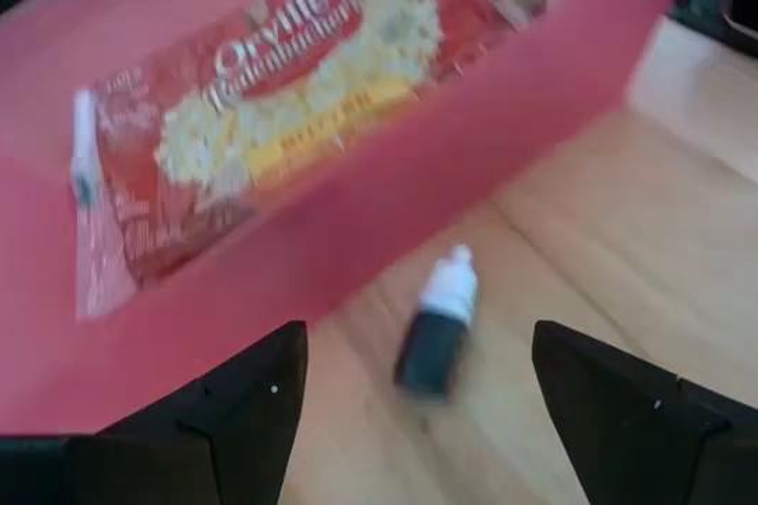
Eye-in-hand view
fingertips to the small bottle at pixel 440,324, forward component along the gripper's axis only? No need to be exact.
roughly 1 inch
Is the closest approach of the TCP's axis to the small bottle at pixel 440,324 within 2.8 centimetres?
yep
